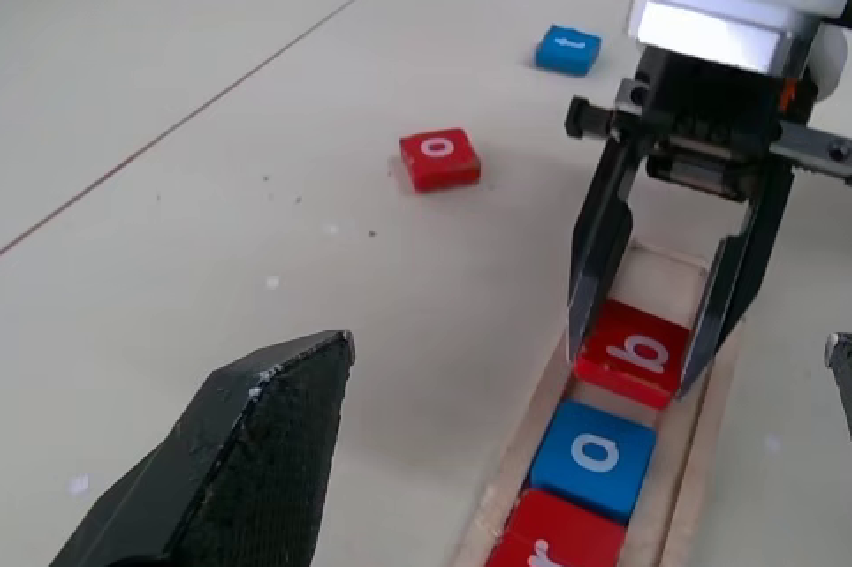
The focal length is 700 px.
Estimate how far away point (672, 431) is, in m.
0.217
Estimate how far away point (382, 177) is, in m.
0.296
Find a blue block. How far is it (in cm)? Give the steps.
Pixel: (593, 454)
Edges: (545, 439), (641, 477)
Span in pixels = √((641 − 545)² + (477 − 439)²) = 103 px
Real span ≈ 3.0 cm
Distance = focal length × real span ÷ span in pixels = 700 × 3.0 ÷ 103 = 20.4 cm
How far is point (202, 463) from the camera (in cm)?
6.4
